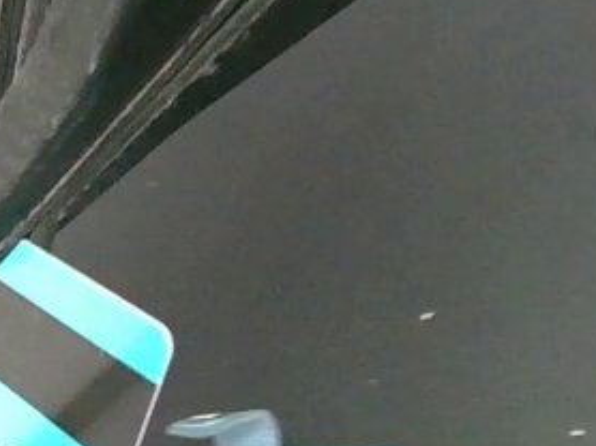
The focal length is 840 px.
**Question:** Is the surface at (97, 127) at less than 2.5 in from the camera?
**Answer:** no

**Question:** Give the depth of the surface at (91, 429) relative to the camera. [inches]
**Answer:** 3.9 in

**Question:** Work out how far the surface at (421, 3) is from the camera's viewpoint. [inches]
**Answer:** 15.1 in

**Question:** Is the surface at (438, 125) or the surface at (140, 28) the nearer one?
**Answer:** the surface at (140, 28)

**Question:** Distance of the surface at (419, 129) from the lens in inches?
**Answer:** 13.4 in

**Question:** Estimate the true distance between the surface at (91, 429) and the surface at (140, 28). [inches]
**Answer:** 1.9 in

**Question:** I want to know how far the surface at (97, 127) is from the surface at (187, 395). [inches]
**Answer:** 8.4 in

